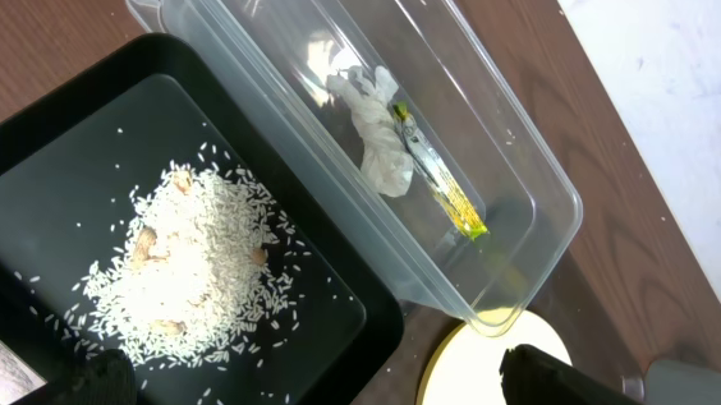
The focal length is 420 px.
The range from the camera to the black tray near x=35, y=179 is 10.1 inches.
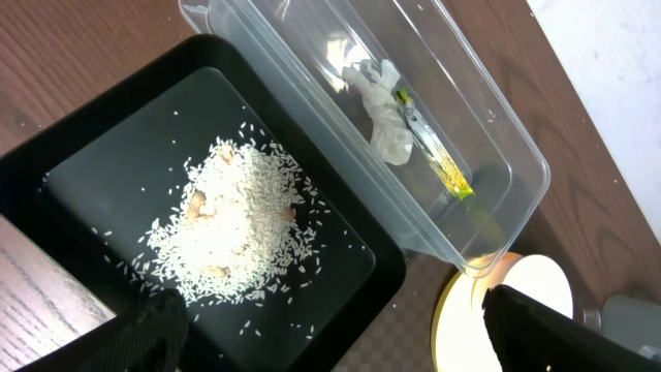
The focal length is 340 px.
The range from the camera to the black tray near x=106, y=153 is 10.1 inches.
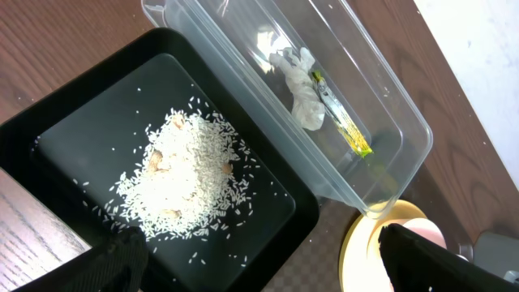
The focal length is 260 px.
The range from the camera to the black tray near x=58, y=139 is 9.8 inches.
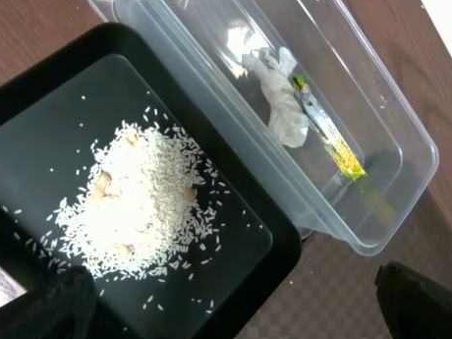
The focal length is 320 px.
The range from the camera to the black tray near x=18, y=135 is 10.1 inches.
